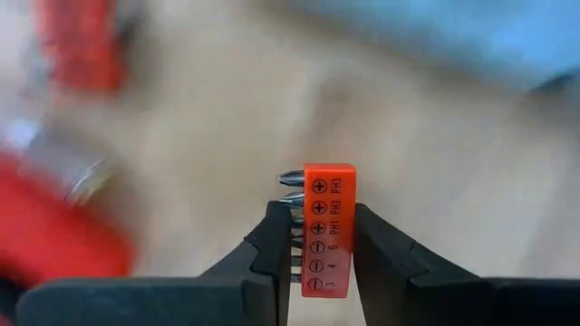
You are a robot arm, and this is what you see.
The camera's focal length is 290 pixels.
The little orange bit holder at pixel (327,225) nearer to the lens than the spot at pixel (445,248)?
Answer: Yes.
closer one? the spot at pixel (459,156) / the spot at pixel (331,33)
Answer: The spot at pixel (331,33).
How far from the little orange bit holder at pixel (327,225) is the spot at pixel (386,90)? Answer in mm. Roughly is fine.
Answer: ~58 mm.
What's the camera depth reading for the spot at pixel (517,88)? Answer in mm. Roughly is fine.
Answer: ~124 mm.
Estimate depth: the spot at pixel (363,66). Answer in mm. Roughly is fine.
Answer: ~110 mm.
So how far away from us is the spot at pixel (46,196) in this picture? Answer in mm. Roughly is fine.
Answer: ~95 mm.
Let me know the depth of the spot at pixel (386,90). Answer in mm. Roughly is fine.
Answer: ~114 mm.
